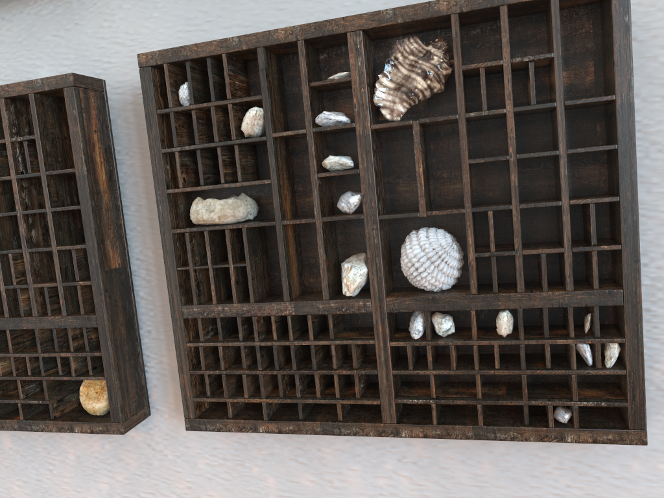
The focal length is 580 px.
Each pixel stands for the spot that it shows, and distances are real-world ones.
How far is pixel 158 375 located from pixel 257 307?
204 millimetres

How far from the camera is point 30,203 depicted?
26.9 inches

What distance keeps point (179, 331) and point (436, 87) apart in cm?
37

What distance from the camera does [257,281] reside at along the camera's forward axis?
0.61 m

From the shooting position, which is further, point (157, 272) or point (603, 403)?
point (157, 272)

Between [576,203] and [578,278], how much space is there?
92 millimetres

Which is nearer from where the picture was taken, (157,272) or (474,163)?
(474,163)

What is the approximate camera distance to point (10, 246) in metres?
0.70

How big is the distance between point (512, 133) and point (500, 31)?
0.33 ft

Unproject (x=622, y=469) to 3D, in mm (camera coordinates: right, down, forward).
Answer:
(292, 224, 577)

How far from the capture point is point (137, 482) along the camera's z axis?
2.42ft

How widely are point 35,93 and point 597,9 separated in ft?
1.93

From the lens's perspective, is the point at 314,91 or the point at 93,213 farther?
the point at 93,213

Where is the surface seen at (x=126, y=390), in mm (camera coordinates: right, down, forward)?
(-243, 172, 680)

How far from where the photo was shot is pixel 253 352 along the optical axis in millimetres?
638

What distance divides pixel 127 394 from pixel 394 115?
45 cm

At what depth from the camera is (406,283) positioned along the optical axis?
61 centimetres

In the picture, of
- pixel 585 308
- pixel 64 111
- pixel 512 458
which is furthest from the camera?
pixel 64 111

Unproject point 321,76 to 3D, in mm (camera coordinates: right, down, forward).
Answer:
(-11, -177, 601)

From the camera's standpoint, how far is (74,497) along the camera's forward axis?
0.77 m

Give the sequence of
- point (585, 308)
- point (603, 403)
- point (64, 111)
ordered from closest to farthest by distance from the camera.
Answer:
point (603, 403) → point (585, 308) → point (64, 111)

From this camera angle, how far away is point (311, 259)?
63 cm

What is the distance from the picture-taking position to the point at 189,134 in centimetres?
63
